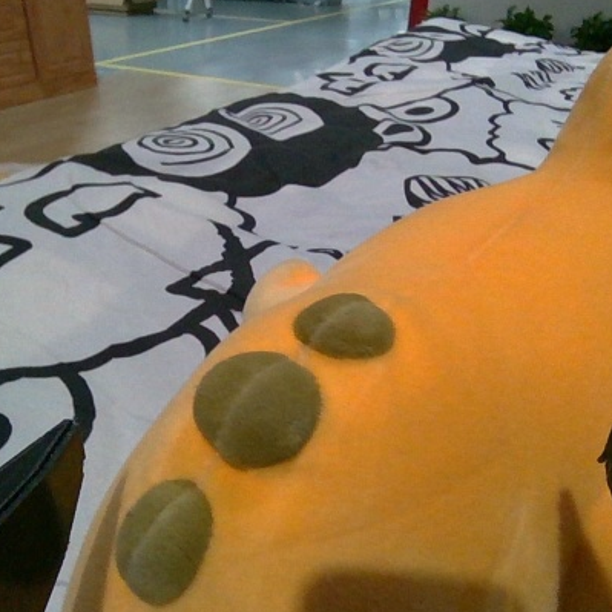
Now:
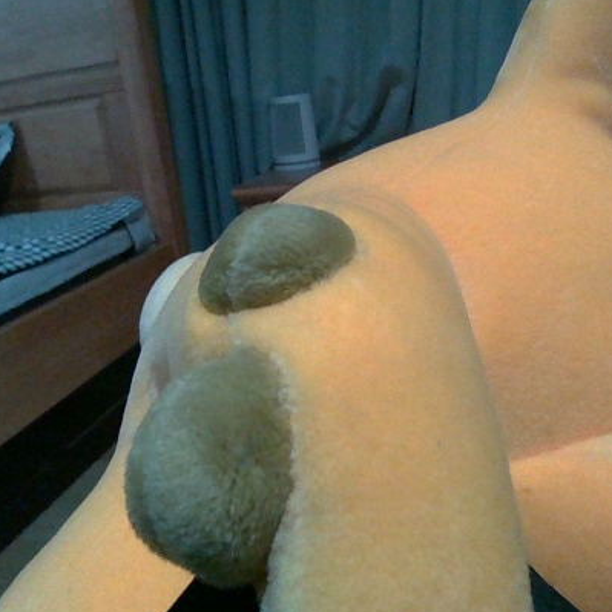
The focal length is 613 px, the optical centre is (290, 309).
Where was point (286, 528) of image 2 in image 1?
moved
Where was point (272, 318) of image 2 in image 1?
moved
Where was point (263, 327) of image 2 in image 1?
moved
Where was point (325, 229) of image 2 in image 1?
moved
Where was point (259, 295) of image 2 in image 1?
moved
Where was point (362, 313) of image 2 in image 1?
moved
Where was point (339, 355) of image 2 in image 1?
moved
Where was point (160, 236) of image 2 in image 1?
hidden
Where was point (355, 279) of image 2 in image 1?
moved
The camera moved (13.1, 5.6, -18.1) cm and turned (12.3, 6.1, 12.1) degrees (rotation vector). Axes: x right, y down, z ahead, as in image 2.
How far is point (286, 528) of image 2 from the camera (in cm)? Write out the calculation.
Match in image 1: it moved, so can't triangulate
Estimated depth ≈ 6.3 cm
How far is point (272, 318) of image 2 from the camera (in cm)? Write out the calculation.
Match in image 1: it moved, so can't triangulate
Estimated depth ≈ 7.0 cm
